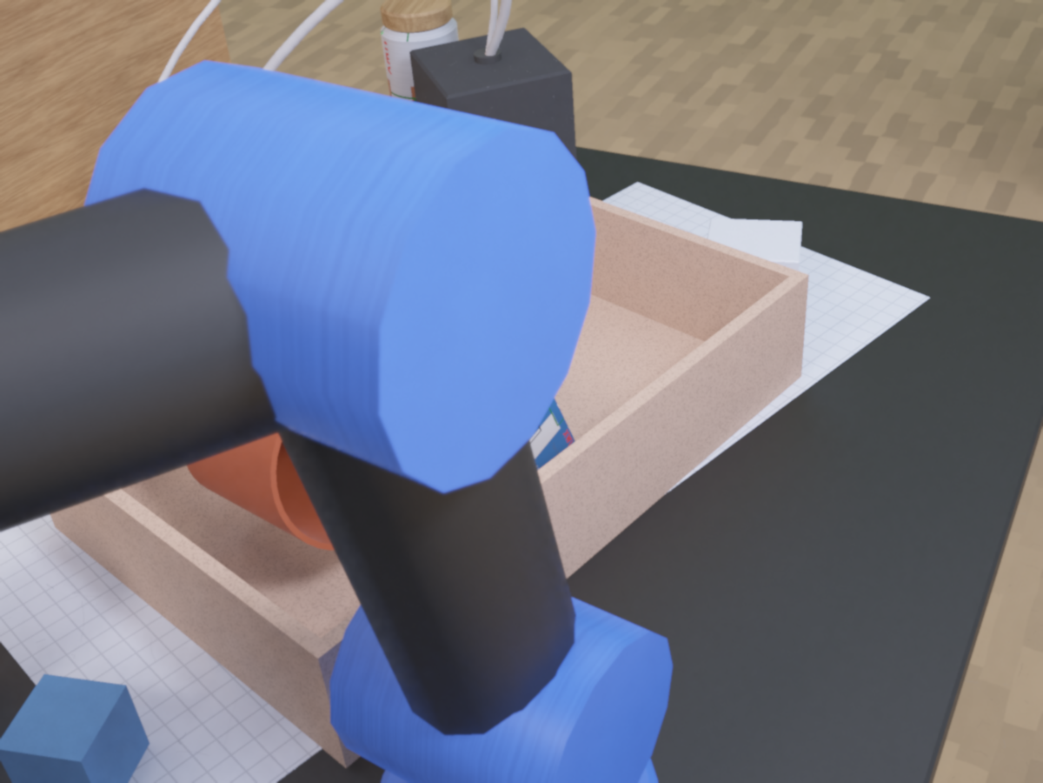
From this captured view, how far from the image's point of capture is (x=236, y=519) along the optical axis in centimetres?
70.8

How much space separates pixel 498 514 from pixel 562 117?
0.585m

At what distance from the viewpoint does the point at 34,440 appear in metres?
0.276

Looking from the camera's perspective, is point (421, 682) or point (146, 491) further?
point (146, 491)

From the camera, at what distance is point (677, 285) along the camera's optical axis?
80.6cm

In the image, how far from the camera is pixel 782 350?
2.451 feet

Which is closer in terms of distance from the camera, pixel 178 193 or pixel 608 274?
pixel 178 193

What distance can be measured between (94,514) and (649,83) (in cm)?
221.5

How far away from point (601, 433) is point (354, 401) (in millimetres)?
368

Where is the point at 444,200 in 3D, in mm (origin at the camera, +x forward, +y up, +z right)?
(266, 41, -17)

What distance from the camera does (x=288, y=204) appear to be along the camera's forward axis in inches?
10.83

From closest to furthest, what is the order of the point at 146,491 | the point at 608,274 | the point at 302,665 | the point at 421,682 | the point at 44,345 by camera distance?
the point at 44,345
the point at 421,682
the point at 302,665
the point at 146,491
the point at 608,274

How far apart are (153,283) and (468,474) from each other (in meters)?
0.088

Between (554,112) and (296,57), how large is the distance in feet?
7.290

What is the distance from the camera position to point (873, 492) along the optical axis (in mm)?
690

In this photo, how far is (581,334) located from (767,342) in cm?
14.7

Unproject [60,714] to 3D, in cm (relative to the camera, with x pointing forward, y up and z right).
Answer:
(55.2, -14.4, -20.6)

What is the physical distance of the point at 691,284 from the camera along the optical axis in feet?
2.614

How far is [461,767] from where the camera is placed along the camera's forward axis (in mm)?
433

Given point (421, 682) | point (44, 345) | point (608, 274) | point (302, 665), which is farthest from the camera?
point (608, 274)

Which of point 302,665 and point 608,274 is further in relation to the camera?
point 608,274

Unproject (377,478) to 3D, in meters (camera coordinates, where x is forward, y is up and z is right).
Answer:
(0.329, -0.023, -0.038)

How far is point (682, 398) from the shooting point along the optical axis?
0.677m
